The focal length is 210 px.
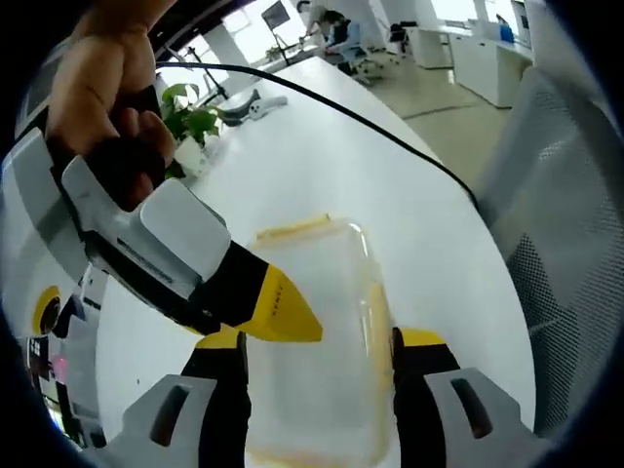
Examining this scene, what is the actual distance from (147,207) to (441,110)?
2.35 meters

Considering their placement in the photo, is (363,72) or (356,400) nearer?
(356,400)

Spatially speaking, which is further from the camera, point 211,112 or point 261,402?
point 211,112

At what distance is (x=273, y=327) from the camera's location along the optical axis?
7.3cm

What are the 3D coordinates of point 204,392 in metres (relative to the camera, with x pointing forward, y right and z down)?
(0.045, -0.036, 0.051)

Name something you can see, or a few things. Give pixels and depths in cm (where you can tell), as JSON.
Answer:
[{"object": "clear plastic container", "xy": [327, 262]}, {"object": "black cable", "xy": [383, 131]}, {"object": "potted plant", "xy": [190, 121], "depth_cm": 42.0}, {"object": "mesh chair", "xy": [570, 244]}, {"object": "white table", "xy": [323, 156], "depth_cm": 32.3}, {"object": "yellow latch", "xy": [291, 229], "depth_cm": 25.9}]

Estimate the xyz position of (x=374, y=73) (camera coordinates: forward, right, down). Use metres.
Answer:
(2.396, 0.893, -2.496)

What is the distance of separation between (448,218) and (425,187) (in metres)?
0.05

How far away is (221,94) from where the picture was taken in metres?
1.50

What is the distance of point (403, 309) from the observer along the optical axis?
163 millimetres

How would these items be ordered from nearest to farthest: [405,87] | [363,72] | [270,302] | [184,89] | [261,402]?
[270,302], [261,402], [184,89], [405,87], [363,72]

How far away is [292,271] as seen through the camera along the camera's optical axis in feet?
0.74

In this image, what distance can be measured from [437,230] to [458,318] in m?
0.09

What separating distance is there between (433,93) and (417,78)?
667mm

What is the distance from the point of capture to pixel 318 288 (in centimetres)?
20.5

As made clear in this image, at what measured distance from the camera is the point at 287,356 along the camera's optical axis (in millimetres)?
175

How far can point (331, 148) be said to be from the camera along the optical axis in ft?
1.07

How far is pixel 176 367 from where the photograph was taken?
0.20 metres
